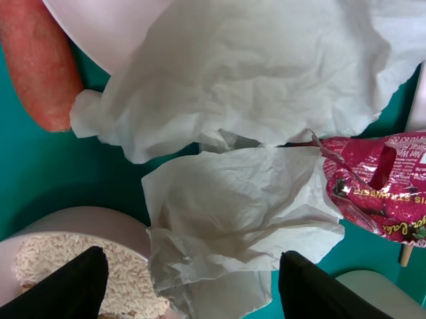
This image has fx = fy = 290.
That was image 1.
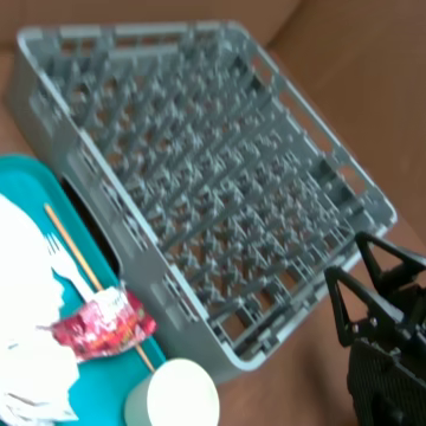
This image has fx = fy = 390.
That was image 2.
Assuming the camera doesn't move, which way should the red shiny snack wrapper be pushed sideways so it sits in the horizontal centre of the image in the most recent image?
right

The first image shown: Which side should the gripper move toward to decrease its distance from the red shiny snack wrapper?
right

